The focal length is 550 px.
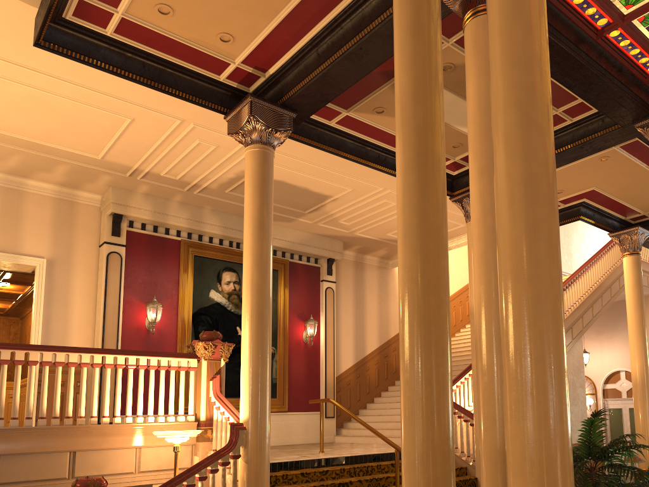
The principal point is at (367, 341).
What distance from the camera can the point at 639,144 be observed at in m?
8.57

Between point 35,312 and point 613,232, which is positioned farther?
point 613,232

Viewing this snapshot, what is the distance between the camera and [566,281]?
45.1ft

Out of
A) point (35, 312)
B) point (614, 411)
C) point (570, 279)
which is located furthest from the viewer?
point (614, 411)

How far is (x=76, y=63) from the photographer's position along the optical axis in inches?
255

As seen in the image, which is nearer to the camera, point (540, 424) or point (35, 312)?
point (540, 424)

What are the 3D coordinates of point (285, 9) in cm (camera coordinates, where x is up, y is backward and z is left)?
(334, -554, 87)

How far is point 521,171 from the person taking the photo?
10.1ft

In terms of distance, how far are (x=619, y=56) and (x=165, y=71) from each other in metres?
5.23

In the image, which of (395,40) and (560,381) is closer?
(560,381)

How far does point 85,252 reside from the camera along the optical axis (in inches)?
396

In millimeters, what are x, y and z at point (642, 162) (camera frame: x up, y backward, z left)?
(2988, -9198, -4550)

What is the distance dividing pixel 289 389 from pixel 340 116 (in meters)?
6.47

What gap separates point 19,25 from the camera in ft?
19.2

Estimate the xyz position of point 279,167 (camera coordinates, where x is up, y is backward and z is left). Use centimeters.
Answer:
(294, -932, 154)

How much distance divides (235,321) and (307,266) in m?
2.38

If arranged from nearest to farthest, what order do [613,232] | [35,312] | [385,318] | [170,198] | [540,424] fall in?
[540,424]
[35,312]
[170,198]
[613,232]
[385,318]

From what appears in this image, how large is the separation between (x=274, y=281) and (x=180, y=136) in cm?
455

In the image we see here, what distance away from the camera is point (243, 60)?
6.33 m

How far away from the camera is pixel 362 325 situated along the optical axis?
14.3 m

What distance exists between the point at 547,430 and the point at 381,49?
460 centimetres

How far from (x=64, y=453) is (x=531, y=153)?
5725 millimetres

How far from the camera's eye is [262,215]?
6543 millimetres
